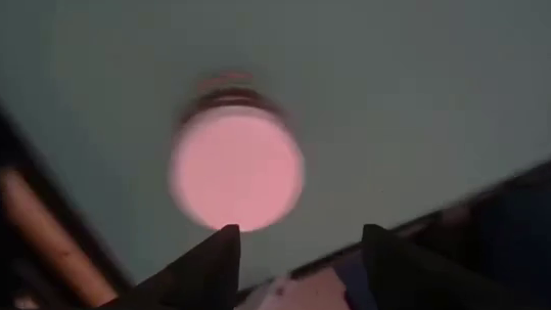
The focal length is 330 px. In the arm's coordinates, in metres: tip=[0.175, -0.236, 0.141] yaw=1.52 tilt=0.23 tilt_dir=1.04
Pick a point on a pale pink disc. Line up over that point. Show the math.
Pale pink disc: pixel (235, 174)
Spot straight below the gripper: (283, 201)
Error right in the image ≈ -0.019 m
Error up in the image ≈ 0.014 m
Image right, in the arm's axes = (cos(yaw), sin(yaw)) = (cos(1.52), sin(1.52)) = (0.051, 0.999)
Image up, in the arm's axes = (-sin(yaw), cos(yaw)) = (-0.999, 0.051)
Move = error right × image right + error up × image up = -0.019 × (0.051, 0.999) + 0.014 × (-0.999, 0.051) = (-0.015, -0.018) m
Goal = tip + move = (0.175, -0.236) + (-0.015, -0.018) = (0.160, -0.254) m
Length of the move = √((-0.015)² + (-0.018)²) = 0.023 m
Lined up already (within 0.02 m)? 0.023 ≥ 0.02, so no
